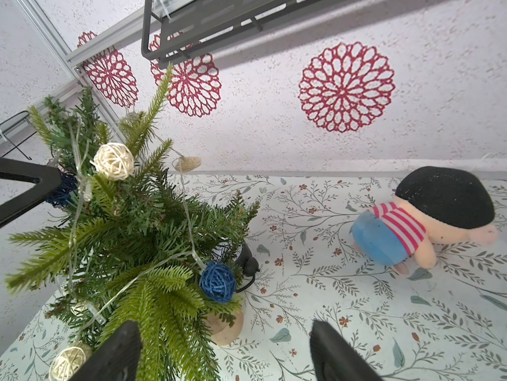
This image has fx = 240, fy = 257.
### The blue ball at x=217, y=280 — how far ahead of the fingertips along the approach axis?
0.08 m.

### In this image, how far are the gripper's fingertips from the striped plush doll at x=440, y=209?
0.38 m.

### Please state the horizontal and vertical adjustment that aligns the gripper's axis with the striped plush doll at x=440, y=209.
Right: 0.29 m, then down: 0.07 m.

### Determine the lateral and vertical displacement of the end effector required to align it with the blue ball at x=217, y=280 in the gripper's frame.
Left: 0.01 m, then down: 0.05 m.

